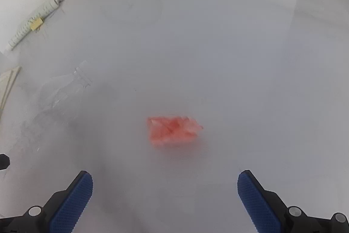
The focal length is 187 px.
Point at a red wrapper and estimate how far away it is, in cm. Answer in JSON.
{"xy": [172, 130], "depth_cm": 17.9}
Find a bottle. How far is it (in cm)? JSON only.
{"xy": [61, 91], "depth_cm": 27.8}
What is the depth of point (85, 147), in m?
0.22
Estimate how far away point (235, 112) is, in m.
0.18
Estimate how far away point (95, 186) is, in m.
0.20
